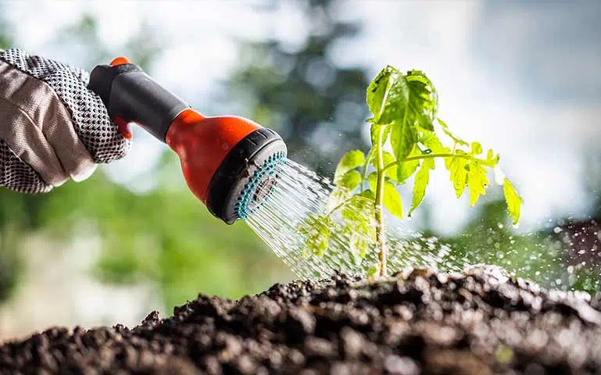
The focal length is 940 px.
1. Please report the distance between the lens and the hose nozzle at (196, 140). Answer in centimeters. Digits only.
64.3
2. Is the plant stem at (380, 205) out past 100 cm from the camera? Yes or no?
no
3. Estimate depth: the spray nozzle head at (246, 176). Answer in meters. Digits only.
0.622
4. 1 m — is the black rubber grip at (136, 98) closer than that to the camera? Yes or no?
yes
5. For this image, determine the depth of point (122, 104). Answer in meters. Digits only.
0.687
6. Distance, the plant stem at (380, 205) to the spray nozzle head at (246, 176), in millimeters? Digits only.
103
